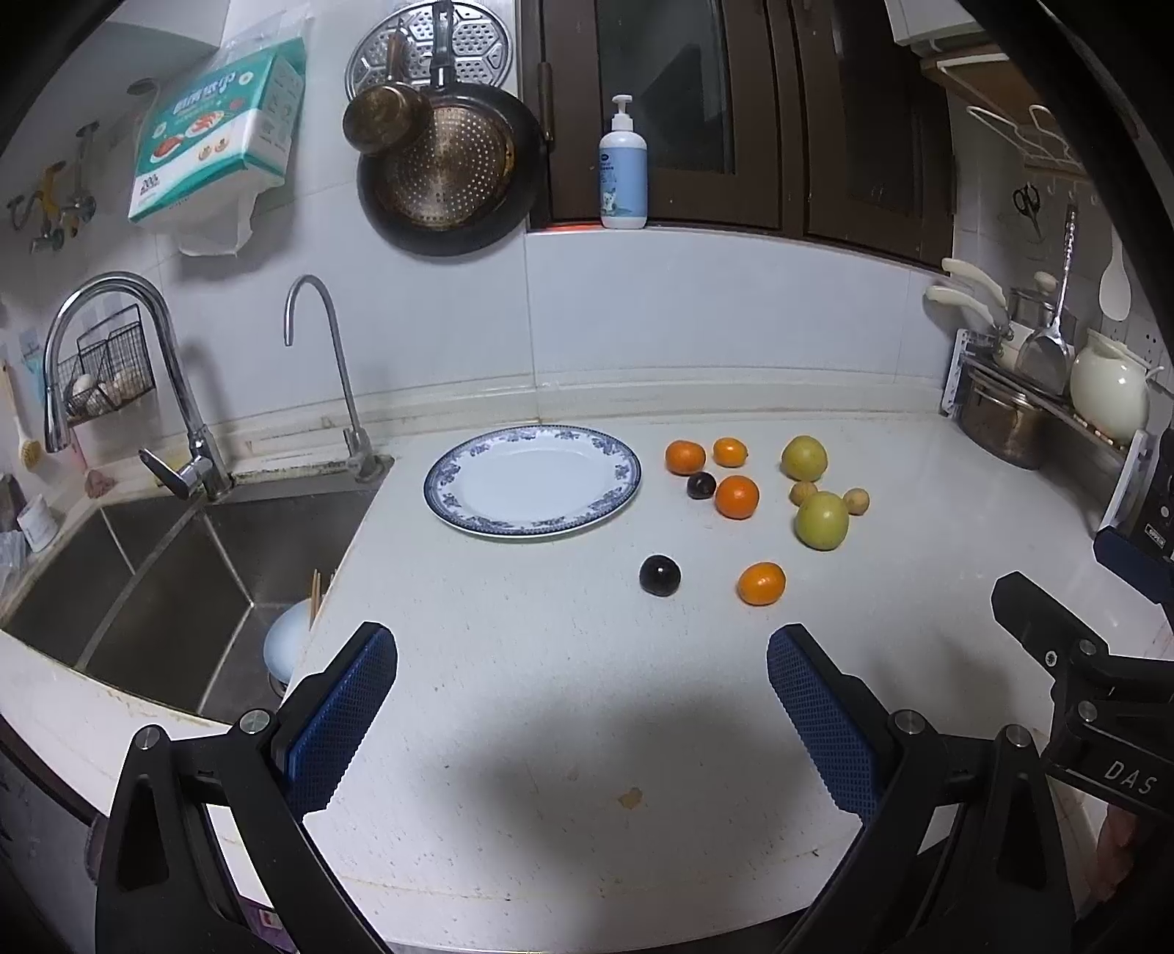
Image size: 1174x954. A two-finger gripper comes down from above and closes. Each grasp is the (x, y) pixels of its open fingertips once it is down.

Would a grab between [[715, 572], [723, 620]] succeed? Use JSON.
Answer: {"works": false, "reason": "misses"}

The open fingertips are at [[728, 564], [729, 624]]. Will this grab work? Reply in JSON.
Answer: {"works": false, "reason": "slips"}

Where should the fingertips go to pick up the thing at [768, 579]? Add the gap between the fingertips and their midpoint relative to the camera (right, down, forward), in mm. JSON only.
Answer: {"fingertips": [[724, 614], [796, 575]], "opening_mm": 73, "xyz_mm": [128, 69, 295]}

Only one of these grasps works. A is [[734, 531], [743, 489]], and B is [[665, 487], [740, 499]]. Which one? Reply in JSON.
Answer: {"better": "A", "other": "finger_hits_object"}

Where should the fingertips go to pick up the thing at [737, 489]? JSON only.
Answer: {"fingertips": [[697, 499], [774, 514]]}

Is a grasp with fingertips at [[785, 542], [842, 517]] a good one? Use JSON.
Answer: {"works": true}

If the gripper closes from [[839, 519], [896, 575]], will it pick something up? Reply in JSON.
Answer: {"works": false, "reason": "slips"}

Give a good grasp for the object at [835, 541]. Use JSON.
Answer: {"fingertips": [[783, 520], [856, 543]]}

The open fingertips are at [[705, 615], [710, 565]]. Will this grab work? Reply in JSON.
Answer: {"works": false, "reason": "misses"}

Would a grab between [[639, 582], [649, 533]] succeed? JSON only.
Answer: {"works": false, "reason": "finger_hits_object"}

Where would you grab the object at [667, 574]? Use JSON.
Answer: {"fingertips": [[621, 572], [696, 594]]}

